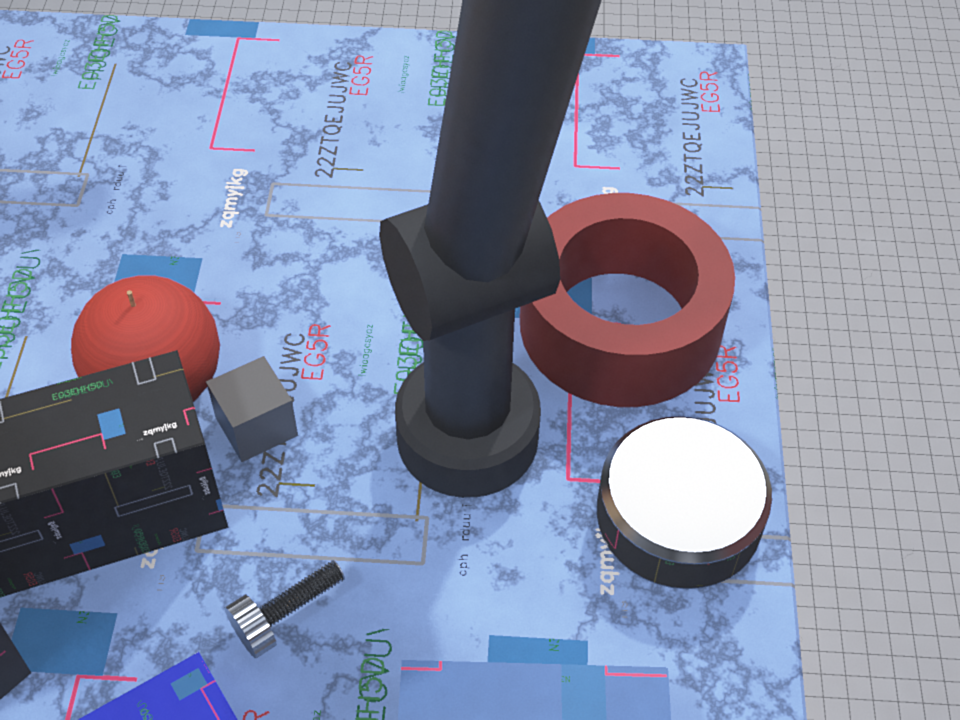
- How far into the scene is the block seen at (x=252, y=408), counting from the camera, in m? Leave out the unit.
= 0.69
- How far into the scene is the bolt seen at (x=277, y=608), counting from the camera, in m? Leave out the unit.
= 0.64
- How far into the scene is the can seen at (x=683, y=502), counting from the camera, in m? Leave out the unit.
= 0.66
